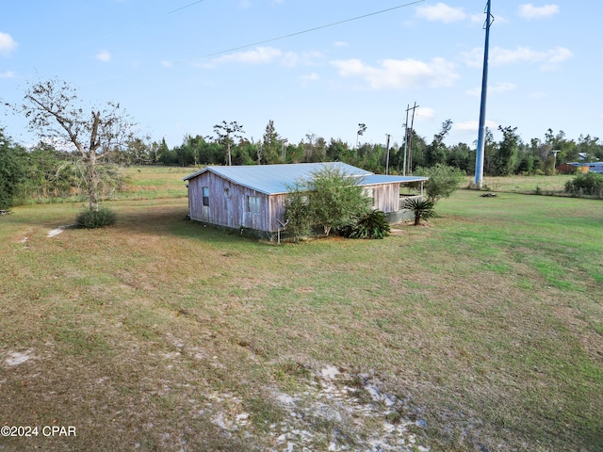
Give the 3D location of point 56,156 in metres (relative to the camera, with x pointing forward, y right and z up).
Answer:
(17.28, -10.84, 3.06)

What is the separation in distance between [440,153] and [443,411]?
203ft

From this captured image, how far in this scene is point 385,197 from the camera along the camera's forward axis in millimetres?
20875

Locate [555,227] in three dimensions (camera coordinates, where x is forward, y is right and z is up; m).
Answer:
(18.33, 11.90, -0.07)

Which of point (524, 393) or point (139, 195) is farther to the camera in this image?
point (139, 195)

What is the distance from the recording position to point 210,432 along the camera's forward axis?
4.48m

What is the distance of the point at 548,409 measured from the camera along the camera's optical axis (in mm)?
5039

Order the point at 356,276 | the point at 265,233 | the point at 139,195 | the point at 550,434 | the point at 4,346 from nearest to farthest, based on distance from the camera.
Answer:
the point at 550,434 < the point at 4,346 < the point at 356,276 < the point at 265,233 < the point at 139,195

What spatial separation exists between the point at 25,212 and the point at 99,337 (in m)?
22.0

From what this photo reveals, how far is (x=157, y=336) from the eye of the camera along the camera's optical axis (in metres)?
6.96

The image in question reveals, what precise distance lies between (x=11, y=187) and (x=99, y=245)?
1570 cm

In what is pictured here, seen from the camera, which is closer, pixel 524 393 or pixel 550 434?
pixel 550 434

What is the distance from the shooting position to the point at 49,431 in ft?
14.5

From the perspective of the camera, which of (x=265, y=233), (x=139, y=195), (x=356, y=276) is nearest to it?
(x=356, y=276)

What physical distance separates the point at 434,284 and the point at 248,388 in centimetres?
630

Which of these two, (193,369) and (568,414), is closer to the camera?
(568,414)

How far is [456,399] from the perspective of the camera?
17.3ft

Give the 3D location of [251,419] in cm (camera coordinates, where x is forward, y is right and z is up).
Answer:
(475, -61, -235)

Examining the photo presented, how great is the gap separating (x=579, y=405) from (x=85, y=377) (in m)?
6.71

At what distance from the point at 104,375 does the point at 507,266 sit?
1105cm

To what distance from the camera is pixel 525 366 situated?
6.10m

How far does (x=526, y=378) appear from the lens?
5781 millimetres

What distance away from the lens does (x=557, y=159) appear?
78375 mm
